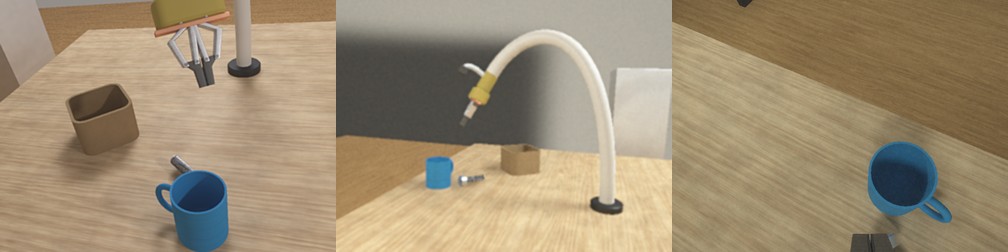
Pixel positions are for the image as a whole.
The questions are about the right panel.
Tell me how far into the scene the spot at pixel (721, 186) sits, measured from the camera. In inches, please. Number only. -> 14.9
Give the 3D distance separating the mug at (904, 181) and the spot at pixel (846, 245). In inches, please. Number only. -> 4.9
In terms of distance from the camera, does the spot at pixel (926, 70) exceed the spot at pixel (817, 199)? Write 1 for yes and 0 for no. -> 1
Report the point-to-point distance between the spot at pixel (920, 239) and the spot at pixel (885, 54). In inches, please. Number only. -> 60.5
